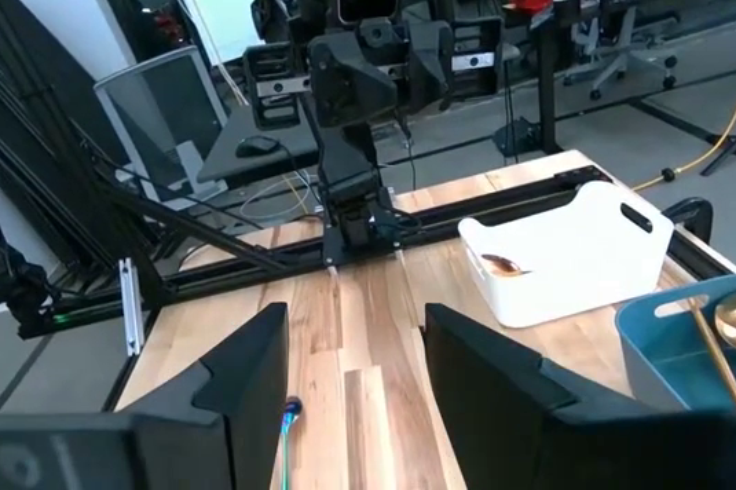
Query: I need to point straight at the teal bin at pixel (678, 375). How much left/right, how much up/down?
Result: right: 31.6 cm, down: 20.0 cm
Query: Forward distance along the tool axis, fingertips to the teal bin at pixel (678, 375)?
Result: 23.9 cm
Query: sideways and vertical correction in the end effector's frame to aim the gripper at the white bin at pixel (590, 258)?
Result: right: 27.0 cm, down: 12.2 cm
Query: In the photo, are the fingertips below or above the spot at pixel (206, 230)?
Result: below
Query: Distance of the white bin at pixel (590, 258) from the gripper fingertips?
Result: 44.3 cm
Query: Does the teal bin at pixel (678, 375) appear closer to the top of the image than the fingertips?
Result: no
